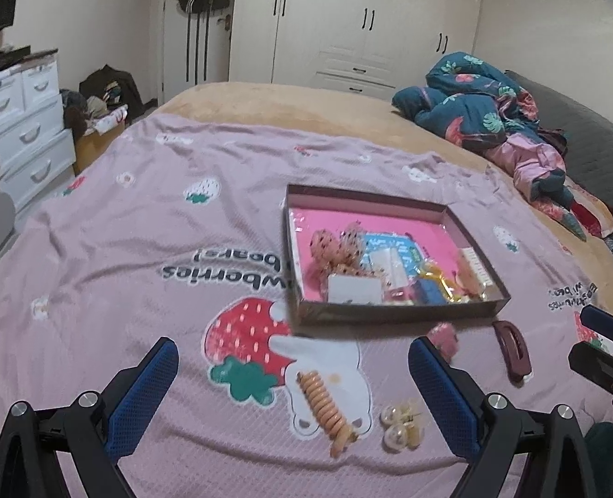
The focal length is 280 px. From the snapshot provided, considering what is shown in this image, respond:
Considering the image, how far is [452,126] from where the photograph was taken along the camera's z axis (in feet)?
3.568

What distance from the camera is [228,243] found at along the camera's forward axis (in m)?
0.342

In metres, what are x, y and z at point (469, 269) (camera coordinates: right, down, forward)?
(0.233, 0.027, 0.356)

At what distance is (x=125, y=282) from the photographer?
0.888 feet

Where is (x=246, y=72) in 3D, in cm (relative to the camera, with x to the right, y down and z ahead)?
(-51.7, -162.1, 219.5)

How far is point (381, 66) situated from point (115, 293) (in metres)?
2.831

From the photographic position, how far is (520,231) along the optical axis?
0.516 m

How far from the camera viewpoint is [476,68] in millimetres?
1063

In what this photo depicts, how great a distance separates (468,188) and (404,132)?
48.8cm

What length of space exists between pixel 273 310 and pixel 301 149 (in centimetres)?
44.6

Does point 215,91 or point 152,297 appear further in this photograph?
point 215,91

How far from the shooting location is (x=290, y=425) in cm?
19.6

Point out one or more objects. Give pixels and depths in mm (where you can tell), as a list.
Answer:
- maroon hair clip (511, 350): 273 mm
- pink fluffy clip (444, 339): 258 mm
- pearl clip (400, 426): 196 mm
- coil hair tie (329, 408)
- tray (393, 313): 283 mm
- pink sheet (107, 256): 287 mm

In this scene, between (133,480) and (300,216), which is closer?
(133,480)

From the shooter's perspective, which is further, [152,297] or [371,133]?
[371,133]

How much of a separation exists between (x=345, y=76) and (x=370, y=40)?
455 millimetres

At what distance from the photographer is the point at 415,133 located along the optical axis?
1.065 meters

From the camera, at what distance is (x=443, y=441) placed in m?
0.195
